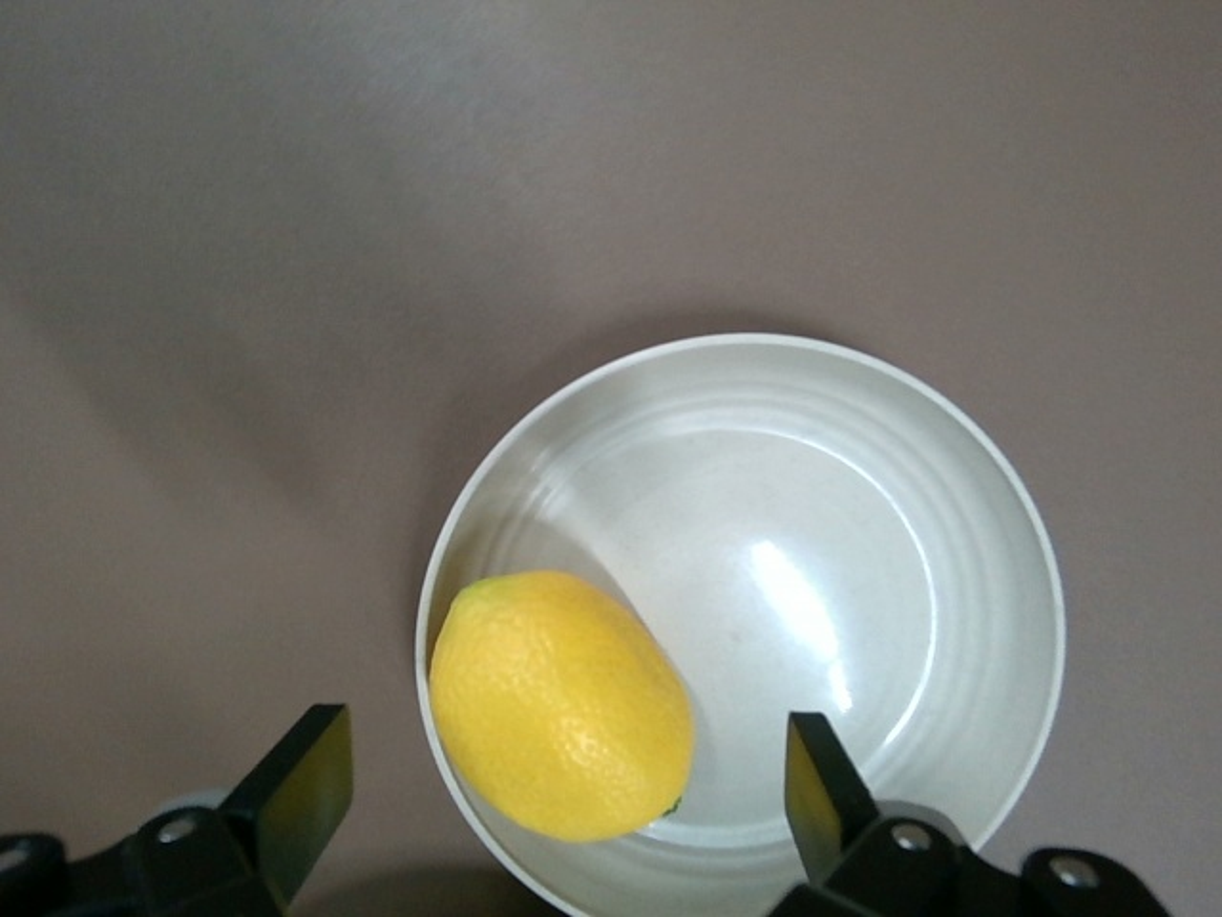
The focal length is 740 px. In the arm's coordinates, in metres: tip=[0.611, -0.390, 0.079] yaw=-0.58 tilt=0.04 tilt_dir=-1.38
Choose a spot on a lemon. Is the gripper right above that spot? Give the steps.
Lemon: at (562, 711)
Going straight down, the gripper lands at: (573, 703)
Gap right in the picture ≈ -0.003 m
Gap up in the picture ≈ -0.002 m
Picture right, in the arm's axes = (cos(yaw), sin(yaw)) = (cos(-0.58), sin(-0.58)) = (0.836, -0.548)
Picture up, in the arm's axes = (-sin(yaw), cos(yaw)) = (0.548, 0.836)
Move = gap right * picture right + gap up * picture up = -0.003 * (0.836, -0.548) + (-0.002) * (0.548, 0.836) = (-0.004, 0.000) m
Target = tip + move = (0.611, -0.390) + (-0.004, 0.000) = (0.607, -0.390) m
Length of the move = sqrt((-0.004)^2 + 0.000^2) = 0.004 m
Lined up (within 0.02 m)? 0.004 < 0.02, so yes
